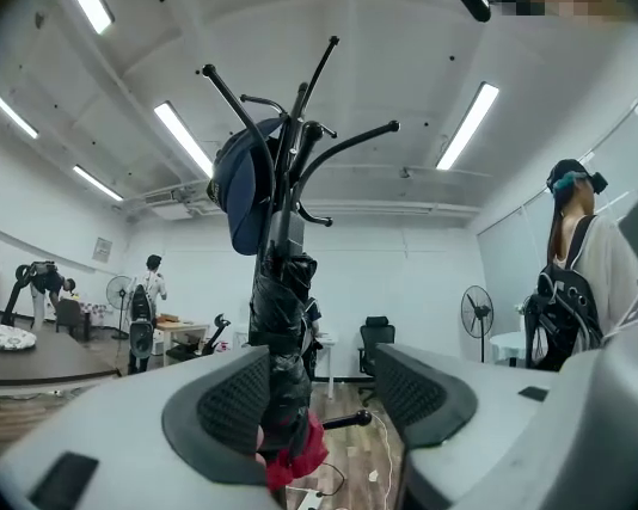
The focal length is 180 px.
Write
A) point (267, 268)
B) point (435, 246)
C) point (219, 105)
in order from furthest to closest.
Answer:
point (435, 246) > point (219, 105) > point (267, 268)

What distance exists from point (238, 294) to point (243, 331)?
0.65 m

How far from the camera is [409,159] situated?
2900mm

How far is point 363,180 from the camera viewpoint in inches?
121.32

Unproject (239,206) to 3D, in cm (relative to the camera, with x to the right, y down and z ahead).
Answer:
(-10.6, -6.5, 22.7)

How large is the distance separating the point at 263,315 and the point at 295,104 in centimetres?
43.0

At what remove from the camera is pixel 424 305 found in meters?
2.67

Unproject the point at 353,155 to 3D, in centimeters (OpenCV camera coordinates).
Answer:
(60.4, -180.4, 298.9)

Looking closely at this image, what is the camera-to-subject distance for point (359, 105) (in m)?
2.08

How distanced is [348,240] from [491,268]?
2601 mm

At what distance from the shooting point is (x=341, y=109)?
2.17 m

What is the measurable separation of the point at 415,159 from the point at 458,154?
131.0 centimetres

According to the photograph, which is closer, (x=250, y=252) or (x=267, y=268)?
(x=267, y=268)

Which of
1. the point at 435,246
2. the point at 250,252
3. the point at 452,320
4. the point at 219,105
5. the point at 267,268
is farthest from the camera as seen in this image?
the point at 435,246

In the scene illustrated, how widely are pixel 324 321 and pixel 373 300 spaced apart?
86.7 cm

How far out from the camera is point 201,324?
108.36 inches

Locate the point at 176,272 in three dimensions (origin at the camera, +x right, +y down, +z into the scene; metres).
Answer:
(-2.925, 0.365, 3.171)

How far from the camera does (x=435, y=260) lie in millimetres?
2868

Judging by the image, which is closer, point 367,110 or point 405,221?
point 367,110

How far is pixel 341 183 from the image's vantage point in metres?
3.16

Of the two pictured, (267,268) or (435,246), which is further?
(435,246)

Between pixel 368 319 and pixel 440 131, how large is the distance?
3.26 metres

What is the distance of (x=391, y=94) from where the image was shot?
1.86m
